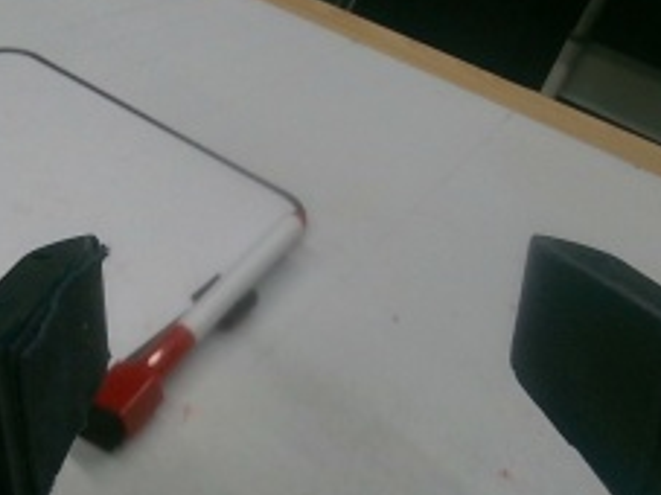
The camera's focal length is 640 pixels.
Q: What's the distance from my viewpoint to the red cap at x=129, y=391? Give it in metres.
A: Approx. 0.178 m.
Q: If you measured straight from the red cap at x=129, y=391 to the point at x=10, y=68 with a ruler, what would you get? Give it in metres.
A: Approx. 0.222 m.
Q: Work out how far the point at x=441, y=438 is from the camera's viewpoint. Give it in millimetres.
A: Approx. 209 mm.
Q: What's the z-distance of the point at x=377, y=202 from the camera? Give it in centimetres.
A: Approx. 30.6 cm.
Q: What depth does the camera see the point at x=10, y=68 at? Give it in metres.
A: Approx. 0.316 m.
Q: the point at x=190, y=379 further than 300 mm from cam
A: No.
